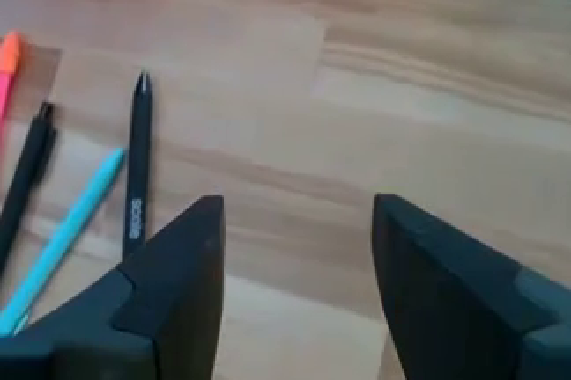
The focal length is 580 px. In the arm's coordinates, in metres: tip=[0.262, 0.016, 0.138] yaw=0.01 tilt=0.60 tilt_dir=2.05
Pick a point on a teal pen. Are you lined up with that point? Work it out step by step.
Teal pen: at (104, 175)
Where the gripper would land if it went straight down: (377, 222)
Error right in the picture ~ -0.132 m
Error up in the picture ~ 0.022 m
Picture right, in the arm's axes = (cos(yaw), sin(yaw)) = (cos(0.01), sin(0.01)) = (1.000, 0.010)
Picture up, in the arm's axes = (-sin(yaw), cos(yaw)) = (-0.010, 1.000)
Move = error right * picture right + error up * picture up = -0.132 * (1.000, 0.010) + 0.022 * (-0.010, 1.000) = (-0.132, 0.021) m
Target = tip + move = (0.262, 0.016) + (-0.132, 0.021) = (0.130, 0.037) m
Distance to move = sqrt((-0.132)**2 + 0.021**2) = 0.134 m
Lined up (within 0.02 m)? 0.134 >= 0.02, so no
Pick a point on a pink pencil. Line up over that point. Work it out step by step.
Pink pencil: at (11, 46)
Where the gripper would land if it went straight down: (377, 222)
Error right in the picture ~ -0.193 m
Error up in the picture ~ 0.093 m
Picture right, in the arm's axes = (cos(yaw), sin(yaw)) = (cos(0.01), sin(0.01)) = (1.000, 0.010)
Picture up, in the arm's axes = (-sin(yaw), cos(yaw)) = (-0.010, 1.000)
Move = error right * picture right + error up * picture up = -0.193 * (1.000, 0.010) + 0.093 * (-0.010, 1.000) = (-0.194, 0.091) m
Target = tip + move = (0.262, 0.016) + (-0.194, 0.091) = (0.068, 0.107) m
Distance to move = sqrt((-0.194)**2 + 0.091**2) = 0.214 m
Lined up before moving (within 0.02 m)? 0.214 >= 0.02, so no
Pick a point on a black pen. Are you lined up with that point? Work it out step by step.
Black pen: at (41, 131)
Where the gripper would land if it went straight down: (377, 222)
Error right in the picture ~ -0.171 m
Error up in the picture ~ 0.046 m
Picture right, in the arm's axes = (cos(yaw), sin(yaw)) = (cos(0.01), sin(0.01)) = (1.000, 0.010)
Picture up, in the arm's axes = (-sin(yaw), cos(yaw)) = (-0.010, 1.000)
Move = error right * picture right + error up * picture up = -0.171 * (1.000, 0.010) + 0.046 * (-0.010, 1.000) = (-0.171, 0.044) m
Target = tip + move = (0.262, 0.016) + (-0.171, 0.044) = (0.091, 0.060) m
Distance to move = sqrt((-0.171)**2 + 0.044**2) = 0.177 m
Lined up (within 0.02 m)? 0.177 >= 0.02, so no
